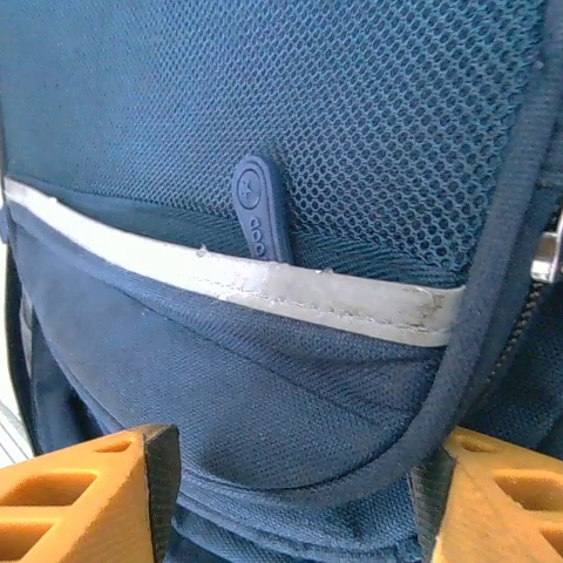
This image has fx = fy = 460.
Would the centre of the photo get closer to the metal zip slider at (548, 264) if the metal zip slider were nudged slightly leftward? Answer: yes
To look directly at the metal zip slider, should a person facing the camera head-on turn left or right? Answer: left
